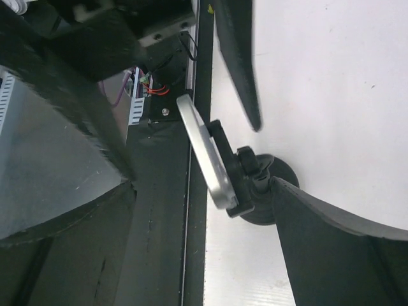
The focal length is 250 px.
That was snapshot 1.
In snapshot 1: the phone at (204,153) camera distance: 0.13 metres
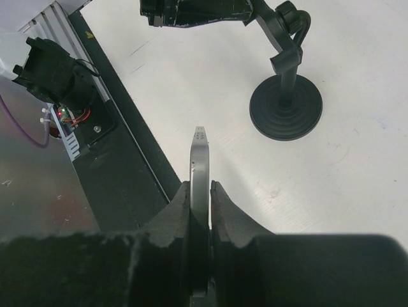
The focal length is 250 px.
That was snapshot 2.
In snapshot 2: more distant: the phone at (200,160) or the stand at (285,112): the stand
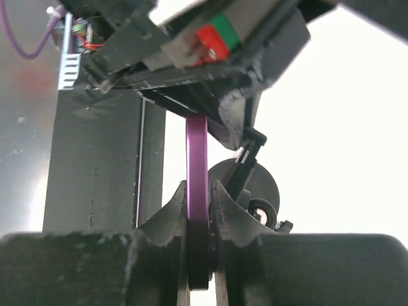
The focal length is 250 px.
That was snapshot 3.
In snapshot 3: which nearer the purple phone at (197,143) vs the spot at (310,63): the purple phone at (197,143)
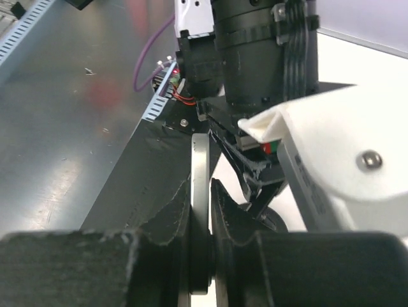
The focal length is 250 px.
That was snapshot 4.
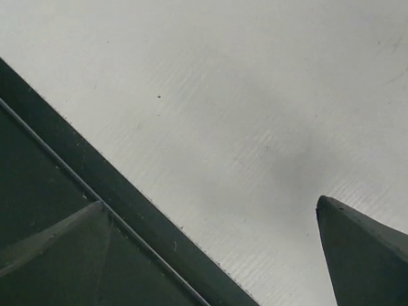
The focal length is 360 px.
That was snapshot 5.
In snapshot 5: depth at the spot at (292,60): 0.29 metres
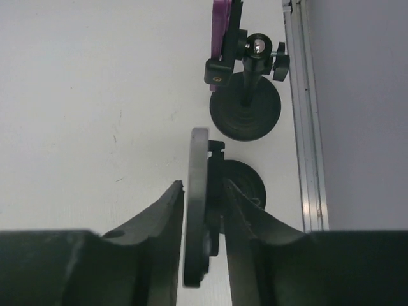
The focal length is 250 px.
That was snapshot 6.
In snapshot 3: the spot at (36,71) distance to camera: 0.37 metres
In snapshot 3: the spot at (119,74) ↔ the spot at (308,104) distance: 0.31 metres
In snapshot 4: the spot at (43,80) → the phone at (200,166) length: 0.53 metres
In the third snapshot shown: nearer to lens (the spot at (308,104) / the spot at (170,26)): the spot at (170,26)
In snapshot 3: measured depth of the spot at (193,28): 0.06 metres
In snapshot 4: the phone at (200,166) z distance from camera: 0.12 metres
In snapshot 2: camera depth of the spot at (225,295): 0.07 metres
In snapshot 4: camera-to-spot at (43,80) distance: 0.50 metres
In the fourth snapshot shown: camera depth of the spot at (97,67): 0.51 metres
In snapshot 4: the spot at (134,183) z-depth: 0.42 metres
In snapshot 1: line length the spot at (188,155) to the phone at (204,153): 0.31 metres
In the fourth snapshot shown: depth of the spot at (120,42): 0.53 metres
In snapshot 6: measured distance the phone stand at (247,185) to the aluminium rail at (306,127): 0.13 metres
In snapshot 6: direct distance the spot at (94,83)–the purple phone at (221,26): 0.32 metres
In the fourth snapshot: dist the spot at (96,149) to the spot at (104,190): 0.08 metres
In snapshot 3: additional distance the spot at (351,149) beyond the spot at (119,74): 0.23 metres
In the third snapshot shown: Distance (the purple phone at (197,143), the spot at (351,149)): 0.33 metres
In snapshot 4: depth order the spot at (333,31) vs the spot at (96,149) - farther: the spot at (333,31)
